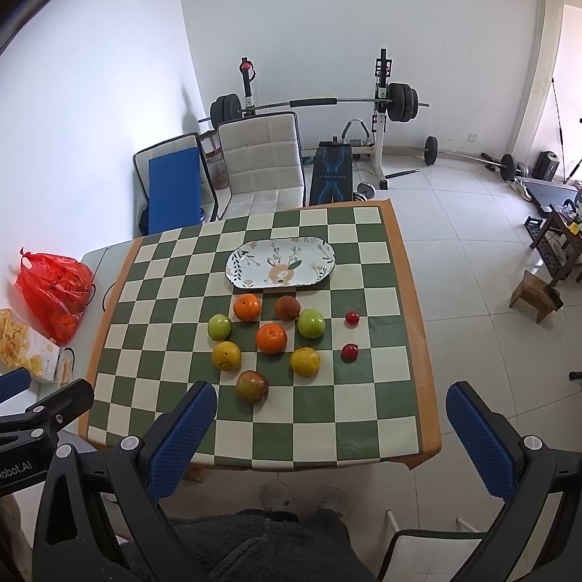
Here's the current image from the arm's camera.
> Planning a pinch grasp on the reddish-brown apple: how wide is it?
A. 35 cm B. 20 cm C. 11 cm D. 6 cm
D
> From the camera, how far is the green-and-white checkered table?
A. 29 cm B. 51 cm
B
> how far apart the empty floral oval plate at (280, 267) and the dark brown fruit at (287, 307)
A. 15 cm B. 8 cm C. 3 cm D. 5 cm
A
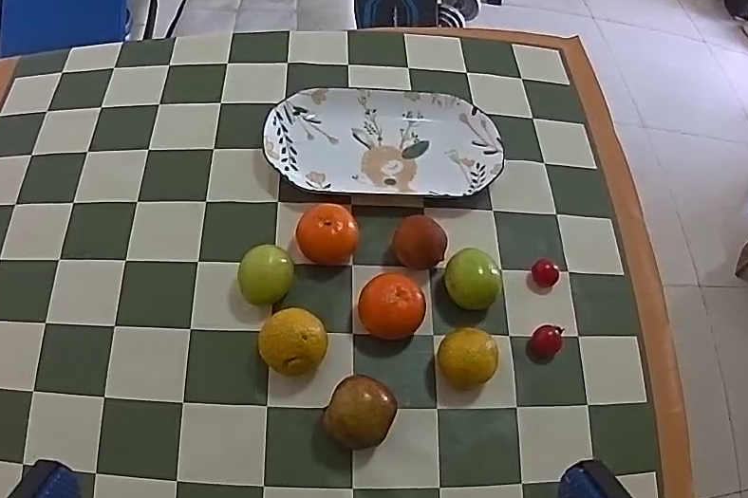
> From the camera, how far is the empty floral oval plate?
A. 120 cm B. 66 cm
B
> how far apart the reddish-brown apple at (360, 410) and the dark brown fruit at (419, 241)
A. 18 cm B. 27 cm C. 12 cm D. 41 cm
A
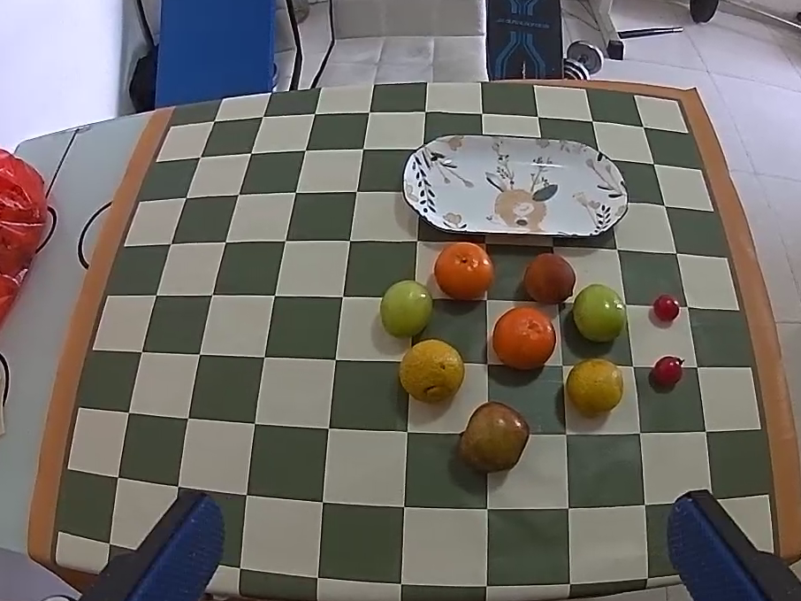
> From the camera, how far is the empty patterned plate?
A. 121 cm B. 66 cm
B
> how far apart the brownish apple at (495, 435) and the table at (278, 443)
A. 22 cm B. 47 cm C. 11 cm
A
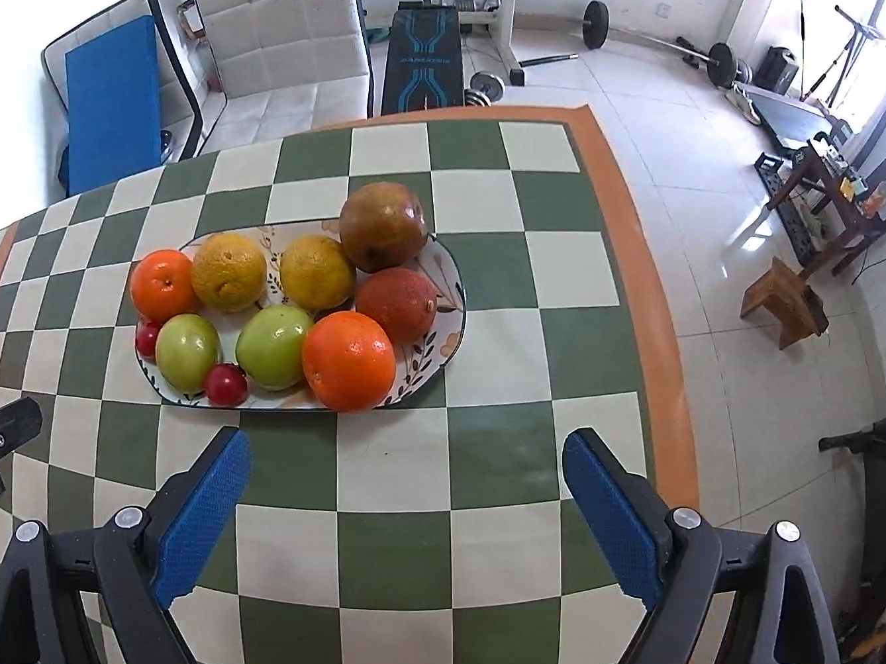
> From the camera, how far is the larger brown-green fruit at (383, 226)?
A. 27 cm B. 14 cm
A
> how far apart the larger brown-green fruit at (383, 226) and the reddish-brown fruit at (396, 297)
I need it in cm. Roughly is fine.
5 cm
